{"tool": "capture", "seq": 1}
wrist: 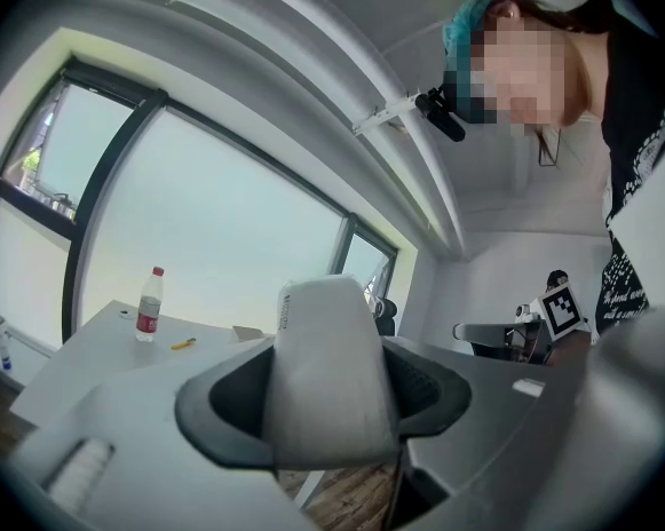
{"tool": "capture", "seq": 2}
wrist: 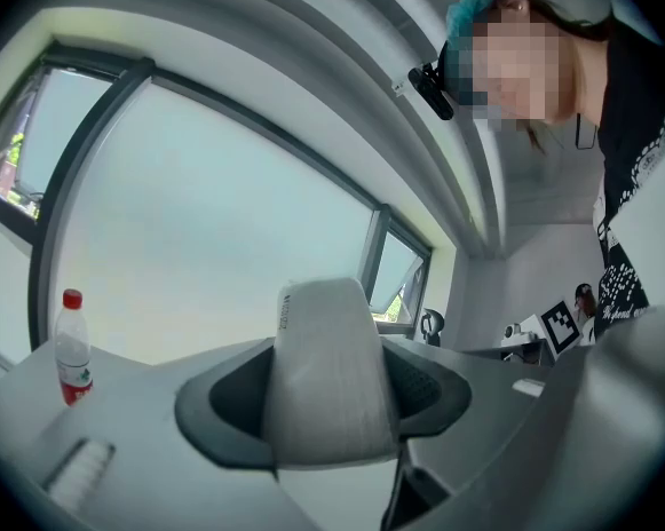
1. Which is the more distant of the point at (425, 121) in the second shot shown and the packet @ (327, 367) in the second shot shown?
the point at (425, 121) in the second shot shown
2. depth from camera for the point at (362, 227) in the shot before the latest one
1.62 m
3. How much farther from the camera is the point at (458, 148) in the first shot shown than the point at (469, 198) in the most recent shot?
0.65 m
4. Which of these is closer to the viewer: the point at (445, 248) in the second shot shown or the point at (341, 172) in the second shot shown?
the point at (341, 172) in the second shot shown
